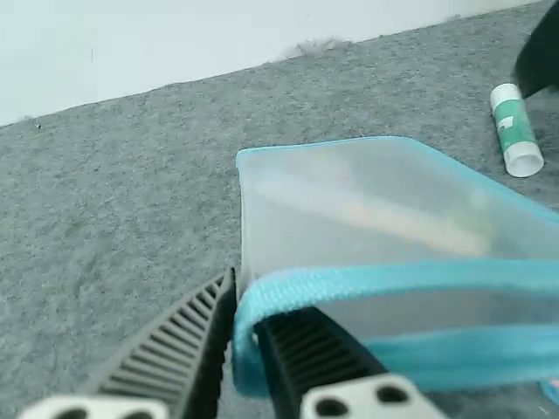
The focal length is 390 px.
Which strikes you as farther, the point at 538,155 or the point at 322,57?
the point at 322,57

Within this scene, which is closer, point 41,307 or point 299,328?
point 299,328

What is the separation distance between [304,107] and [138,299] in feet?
0.717

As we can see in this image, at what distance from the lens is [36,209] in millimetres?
330

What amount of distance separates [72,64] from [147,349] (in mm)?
415

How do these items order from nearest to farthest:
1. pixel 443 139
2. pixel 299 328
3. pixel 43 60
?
1. pixel 299 328
2. pixel 443 139
3. pixel 43 60

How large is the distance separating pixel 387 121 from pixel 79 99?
0.336m

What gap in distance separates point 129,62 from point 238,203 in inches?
9.36

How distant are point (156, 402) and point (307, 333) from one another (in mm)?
37

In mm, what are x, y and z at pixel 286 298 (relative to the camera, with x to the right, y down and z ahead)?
(2, 22, 100)

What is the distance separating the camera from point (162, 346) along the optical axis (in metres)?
0.092

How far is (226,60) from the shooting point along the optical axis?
42.7 centimetres

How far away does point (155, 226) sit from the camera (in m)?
0.288

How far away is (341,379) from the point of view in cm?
8.0

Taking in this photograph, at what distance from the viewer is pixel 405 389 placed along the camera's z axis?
7.3 cm

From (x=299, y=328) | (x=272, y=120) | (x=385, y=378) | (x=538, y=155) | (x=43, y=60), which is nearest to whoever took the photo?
(x=385, y=378)

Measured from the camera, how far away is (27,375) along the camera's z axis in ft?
0.736

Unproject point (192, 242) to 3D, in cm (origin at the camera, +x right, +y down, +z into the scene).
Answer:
(-5.9, 2.2, 27.0)

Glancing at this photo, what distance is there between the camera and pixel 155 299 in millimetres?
243

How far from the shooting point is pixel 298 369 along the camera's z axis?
85 mm

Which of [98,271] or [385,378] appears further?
[98,271]

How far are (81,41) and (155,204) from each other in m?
0.217

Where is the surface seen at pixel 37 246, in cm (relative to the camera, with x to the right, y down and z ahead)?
(-18.1, 2.7, 29.8)
